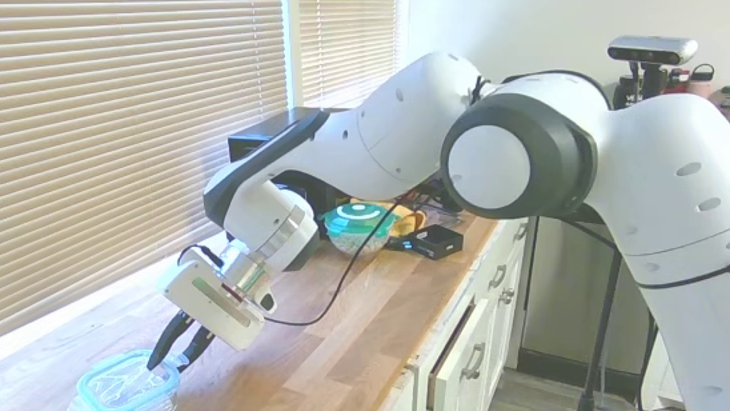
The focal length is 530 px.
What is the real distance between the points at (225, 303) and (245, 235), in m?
0.149
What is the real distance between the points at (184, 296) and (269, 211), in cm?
18.7
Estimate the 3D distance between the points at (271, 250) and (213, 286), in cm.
12.9
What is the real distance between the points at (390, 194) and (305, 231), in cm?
17.5
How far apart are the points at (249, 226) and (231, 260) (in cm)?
10.5
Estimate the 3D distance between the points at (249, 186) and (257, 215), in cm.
4.7
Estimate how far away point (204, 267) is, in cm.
78.9
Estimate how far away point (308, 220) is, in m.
0.757
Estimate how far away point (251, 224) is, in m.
0.724
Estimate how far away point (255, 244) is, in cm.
74.2
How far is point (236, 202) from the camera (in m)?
0.710
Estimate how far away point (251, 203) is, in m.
0.715
